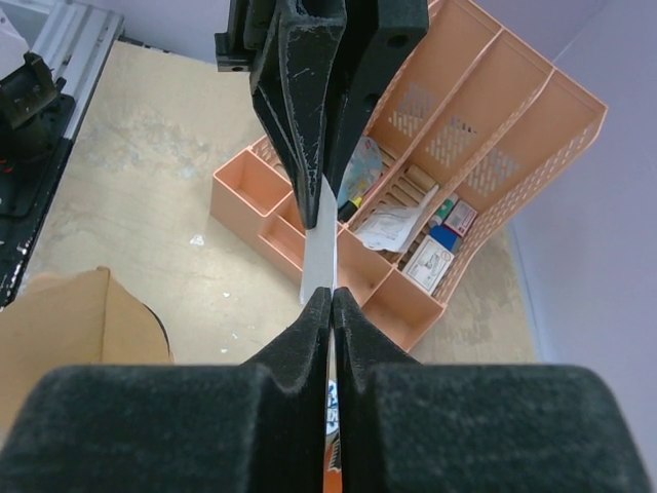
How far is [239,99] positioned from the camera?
0.669 m

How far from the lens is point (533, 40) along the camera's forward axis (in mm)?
695

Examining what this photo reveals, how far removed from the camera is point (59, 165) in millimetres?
516

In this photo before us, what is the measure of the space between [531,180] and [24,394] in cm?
59.5

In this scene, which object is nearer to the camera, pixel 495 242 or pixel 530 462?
pixel 530 462

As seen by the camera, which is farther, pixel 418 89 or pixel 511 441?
pixel 418 89

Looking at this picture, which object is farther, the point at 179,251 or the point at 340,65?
the point at 179,251

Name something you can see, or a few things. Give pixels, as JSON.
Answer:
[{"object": "filter", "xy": [322, 257]}]

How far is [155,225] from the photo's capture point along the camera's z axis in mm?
528

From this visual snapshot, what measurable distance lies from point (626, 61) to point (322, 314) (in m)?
0.719

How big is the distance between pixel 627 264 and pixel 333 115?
0.551 m

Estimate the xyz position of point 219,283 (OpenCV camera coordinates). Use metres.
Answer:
(-0.150, 0.042, 0.521)

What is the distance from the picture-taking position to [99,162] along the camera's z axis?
542 mm

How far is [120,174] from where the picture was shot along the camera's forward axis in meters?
0.544

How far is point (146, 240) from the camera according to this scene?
20.30 inches

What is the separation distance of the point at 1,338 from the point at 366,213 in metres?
0.483

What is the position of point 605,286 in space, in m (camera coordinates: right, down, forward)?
(0.388, 0.049, 0.574)

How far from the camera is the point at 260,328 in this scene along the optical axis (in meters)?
0.513
